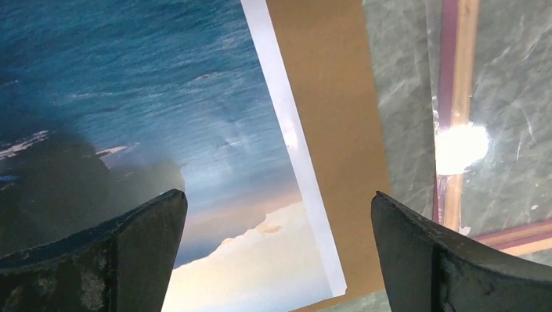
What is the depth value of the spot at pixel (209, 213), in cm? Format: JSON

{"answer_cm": 30}

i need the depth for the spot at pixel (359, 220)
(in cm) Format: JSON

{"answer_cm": 32}

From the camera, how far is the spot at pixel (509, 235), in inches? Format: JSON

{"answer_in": 14}

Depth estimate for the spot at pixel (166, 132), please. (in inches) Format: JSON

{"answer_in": 10}

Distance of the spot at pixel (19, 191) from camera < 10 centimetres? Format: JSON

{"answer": false}

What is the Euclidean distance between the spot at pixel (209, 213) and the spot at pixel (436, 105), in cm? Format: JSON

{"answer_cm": 22}

